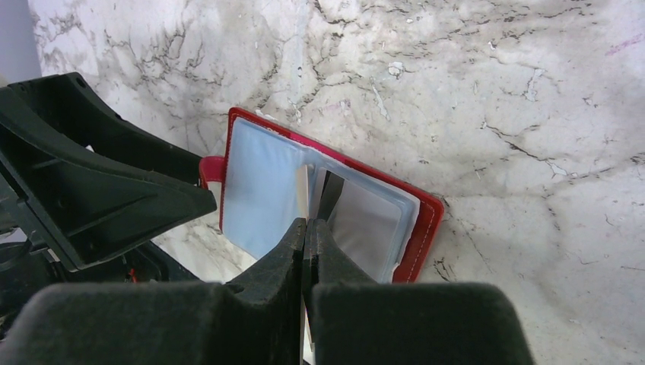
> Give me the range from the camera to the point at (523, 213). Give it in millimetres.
About 137 millimetres
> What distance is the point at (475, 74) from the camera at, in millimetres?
About 137 millimetres
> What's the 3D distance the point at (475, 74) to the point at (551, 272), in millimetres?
About 88 millimetres
